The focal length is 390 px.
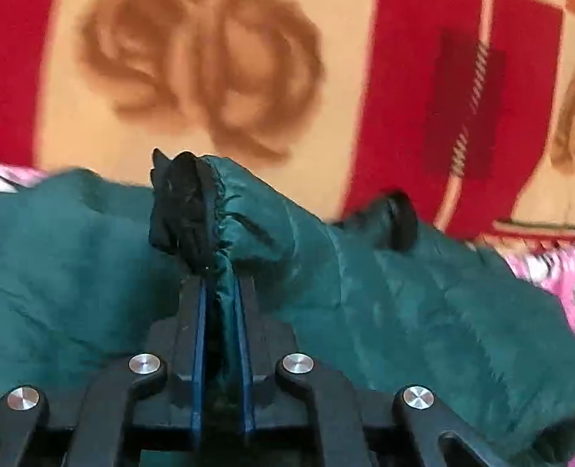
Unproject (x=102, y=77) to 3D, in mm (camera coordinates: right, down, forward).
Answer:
(-139, -119, 258)

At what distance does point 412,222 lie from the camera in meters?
0.325

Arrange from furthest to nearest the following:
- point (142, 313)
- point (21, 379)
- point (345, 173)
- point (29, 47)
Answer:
point (345, 173) > point (29, 47) > point (142, 313) > point (21, 379)

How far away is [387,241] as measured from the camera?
12.13 inches

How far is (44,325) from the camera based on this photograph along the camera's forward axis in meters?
0.153

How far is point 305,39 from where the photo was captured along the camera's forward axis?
287 millimetres

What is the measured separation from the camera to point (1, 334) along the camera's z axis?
0.137 metres

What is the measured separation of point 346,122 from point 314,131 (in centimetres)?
3.0

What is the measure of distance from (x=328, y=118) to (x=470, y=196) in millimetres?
182

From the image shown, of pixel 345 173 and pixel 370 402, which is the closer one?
pixel 370 402

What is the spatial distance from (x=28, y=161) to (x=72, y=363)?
19.9 cm

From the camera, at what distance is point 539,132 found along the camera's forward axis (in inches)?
15.11

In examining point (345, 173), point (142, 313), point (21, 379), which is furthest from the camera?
point (345, 173)

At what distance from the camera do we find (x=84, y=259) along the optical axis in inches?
7.19

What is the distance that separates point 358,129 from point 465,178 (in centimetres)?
13.6

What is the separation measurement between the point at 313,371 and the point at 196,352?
26mm

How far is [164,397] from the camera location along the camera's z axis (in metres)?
0.072

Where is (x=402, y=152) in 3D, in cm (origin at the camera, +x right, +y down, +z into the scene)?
(10.6, -7.1, 34.2)

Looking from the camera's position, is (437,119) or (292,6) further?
(437,119)

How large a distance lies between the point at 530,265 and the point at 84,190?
0.472 metres

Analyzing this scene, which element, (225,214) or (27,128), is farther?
(27,128)

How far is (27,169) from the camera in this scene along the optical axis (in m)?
0.262

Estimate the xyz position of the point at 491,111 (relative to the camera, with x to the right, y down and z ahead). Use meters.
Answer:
(0.219, -0.119, 0.357)
